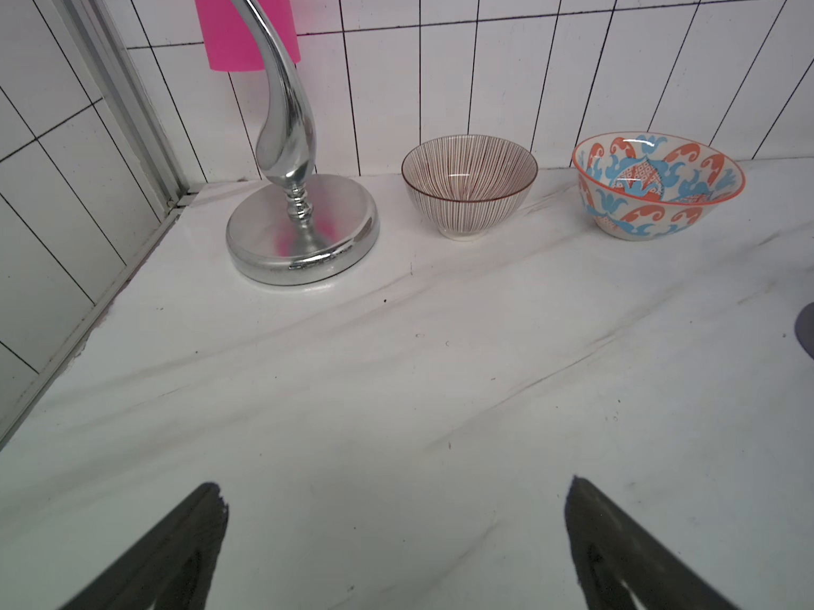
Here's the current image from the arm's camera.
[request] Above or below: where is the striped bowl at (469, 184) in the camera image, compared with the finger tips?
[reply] above
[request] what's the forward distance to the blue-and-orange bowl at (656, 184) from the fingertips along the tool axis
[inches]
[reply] 11.0 in
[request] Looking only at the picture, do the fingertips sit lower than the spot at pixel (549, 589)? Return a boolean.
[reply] false
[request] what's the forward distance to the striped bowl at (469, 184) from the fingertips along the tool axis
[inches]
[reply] 11.6 in
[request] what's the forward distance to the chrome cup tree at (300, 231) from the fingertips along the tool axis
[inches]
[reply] 9.8 in
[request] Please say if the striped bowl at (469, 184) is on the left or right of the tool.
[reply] right
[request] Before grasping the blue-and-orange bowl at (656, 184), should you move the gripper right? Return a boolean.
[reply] true
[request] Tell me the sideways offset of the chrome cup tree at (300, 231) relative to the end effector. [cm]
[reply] left by 7.1 cm
